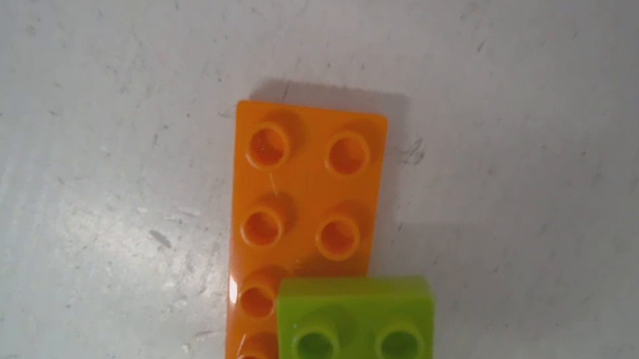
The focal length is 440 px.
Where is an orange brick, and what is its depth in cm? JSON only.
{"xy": [307, 178], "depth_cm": 9.4}
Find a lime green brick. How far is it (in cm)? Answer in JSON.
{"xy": [357, 349], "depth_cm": 9.3}
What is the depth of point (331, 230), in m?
0.10
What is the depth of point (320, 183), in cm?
9.5
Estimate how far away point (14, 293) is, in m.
0.11
